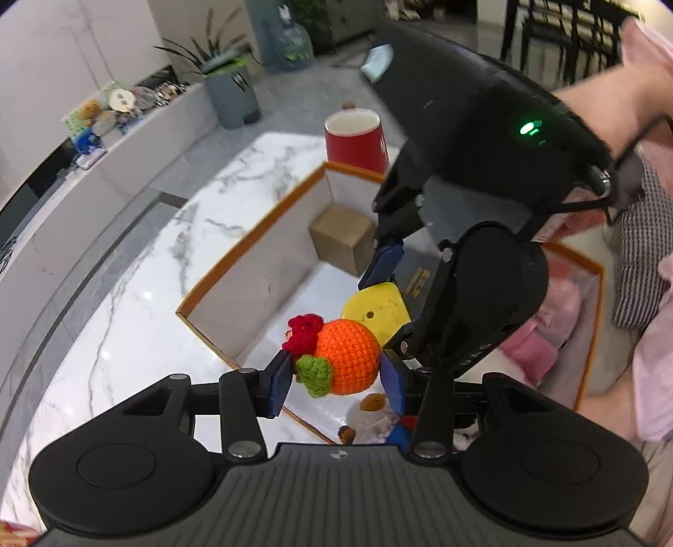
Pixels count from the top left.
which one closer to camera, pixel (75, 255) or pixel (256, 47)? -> pixel (75, 255)
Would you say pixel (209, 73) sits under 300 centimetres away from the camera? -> yes
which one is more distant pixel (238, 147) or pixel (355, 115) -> pixel (238, 147)
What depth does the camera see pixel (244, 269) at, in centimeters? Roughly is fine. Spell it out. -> twenty-six centimetres
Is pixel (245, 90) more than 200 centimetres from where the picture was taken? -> no
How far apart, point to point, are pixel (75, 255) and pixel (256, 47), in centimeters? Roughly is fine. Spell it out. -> one hundred eighty-one centimetres
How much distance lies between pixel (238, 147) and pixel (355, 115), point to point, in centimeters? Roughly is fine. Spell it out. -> one hundred nineteen centimetres
